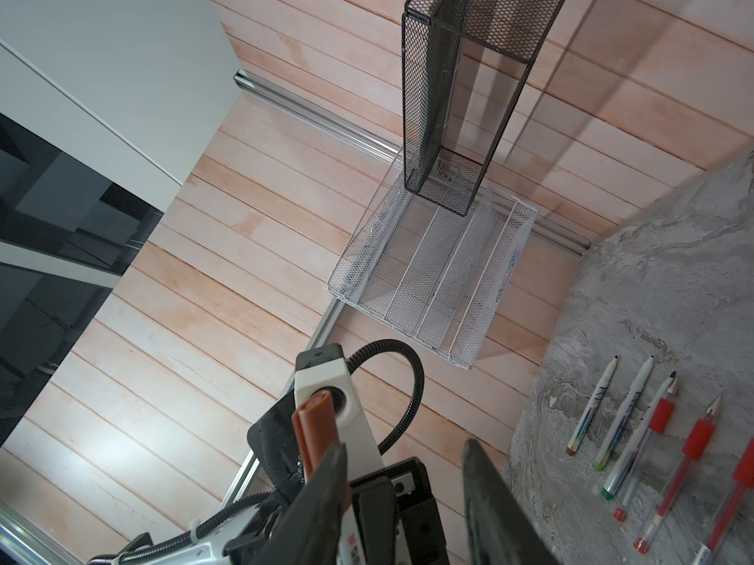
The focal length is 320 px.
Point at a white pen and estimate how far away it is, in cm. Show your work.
Location: (601, 387)
Opposite edges: (568, 454), (616, 355)
Apparent size = sqrt((616 - 568)^2 + (454 - 355)^2) = 110 px
Physical size: about 13.4 cm
Distance = focal length * physical size / apparent size = 320 * 13.4 / 110 = 39.0 cm
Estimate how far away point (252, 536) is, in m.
0.260
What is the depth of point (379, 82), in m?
0.629
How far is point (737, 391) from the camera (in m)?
0.245
